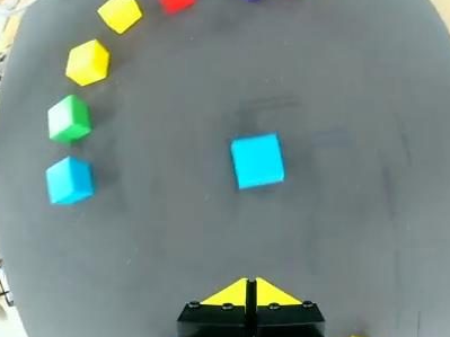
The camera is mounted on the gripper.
Gust hitting the green cube at [68, 117] on its outward-facing side: would it move right or left in the photo? -> right
To find the yellow cube at [88, 61] in a copy of this photo rotated 180 degrees, should you look on the right or left? -> right
Which of the small bright-blue cube at [256, 154] or the yellow cube at [88, 61] has the larger y coordinate if y increases downward in the image? -> the small bright-blue cube
Which way should a virtual pan shift the view, left or right, so that the yellow cube at [88, 61] drifts toward the edge? -> right
To grab the green cube at [68, 117] from the side while staying clear of the small bright-blue cube at [256, 154], approach from its left or right side, camera's view? -> left
Suppose the image is rotated 180 degrees. Which of the yellow cube at [88, 61] or the small bright-blue cube at [256, 154] would end up nearer the top edge? -> the small bright-blue cube
